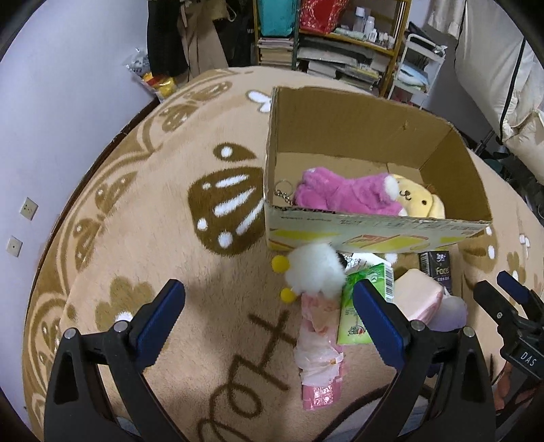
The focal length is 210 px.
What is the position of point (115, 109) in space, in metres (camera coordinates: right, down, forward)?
(-0.817, -0.598, 0.764)

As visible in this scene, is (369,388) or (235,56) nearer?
(369,388)

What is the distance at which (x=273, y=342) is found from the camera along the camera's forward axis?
7.56 inches

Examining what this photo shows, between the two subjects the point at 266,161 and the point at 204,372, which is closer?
the point at 266,161

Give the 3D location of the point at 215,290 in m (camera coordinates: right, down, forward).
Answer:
(-0.058, 0.074, 0.215)

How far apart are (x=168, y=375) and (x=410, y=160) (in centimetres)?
43.1

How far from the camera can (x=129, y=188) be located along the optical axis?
0.262 m

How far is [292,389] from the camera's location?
0.541ft

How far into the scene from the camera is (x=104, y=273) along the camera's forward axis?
0.212 m

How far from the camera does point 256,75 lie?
409mm

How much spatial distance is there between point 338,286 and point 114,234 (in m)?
0.287

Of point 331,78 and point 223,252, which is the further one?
point 331,78

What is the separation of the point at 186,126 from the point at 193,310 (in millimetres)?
280

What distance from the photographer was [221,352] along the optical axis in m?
0.185

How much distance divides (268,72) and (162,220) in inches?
16.74

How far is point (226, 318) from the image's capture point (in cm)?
20.1

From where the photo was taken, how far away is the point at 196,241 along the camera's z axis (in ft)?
0.774

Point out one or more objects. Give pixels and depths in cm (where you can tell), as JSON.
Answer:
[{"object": "pink plush", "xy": [336, 195], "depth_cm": 18.1}, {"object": "wall", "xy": [51, 119]}, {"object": "yellow plush", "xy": [422, 201], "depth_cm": 18.3}, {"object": "green tissue pack", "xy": [348, 310], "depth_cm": 17.7}, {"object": "pink wrapped pack", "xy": [319, 360], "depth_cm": 15.9}, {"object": "open cardboard box", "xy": [452, 159]}]
